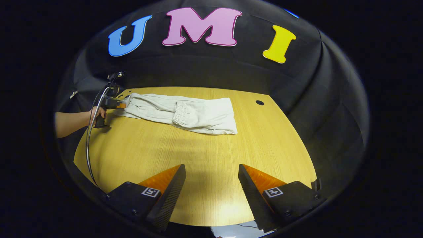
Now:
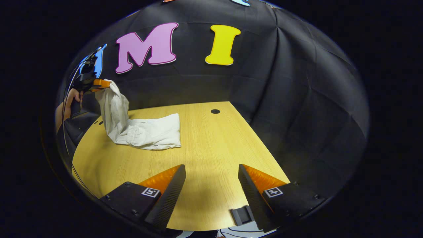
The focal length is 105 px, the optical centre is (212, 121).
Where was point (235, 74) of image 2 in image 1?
[282, 72]
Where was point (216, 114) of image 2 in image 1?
[261, 106]
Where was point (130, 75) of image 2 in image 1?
[178, 49]
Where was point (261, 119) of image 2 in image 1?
[294, 118]
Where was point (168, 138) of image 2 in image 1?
[225, 124]
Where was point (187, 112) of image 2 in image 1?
[233, 98]
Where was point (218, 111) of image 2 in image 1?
[263, 103]
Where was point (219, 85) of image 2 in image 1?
[267, 79]
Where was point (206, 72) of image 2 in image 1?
[259, 64]
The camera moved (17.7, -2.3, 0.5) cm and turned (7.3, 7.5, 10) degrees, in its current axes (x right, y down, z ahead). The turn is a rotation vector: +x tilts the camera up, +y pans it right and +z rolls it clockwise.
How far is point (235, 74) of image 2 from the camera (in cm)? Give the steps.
Match in image 1: (282, 72)
Lens distortion: too large to triangulate
Depth by eye ≈ 57.6 cm
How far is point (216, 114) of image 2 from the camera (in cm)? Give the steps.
Match in image 1: (261, 106)
Lens distortion: too large to triangulate
Depth by eye ≈ 59.9 cm
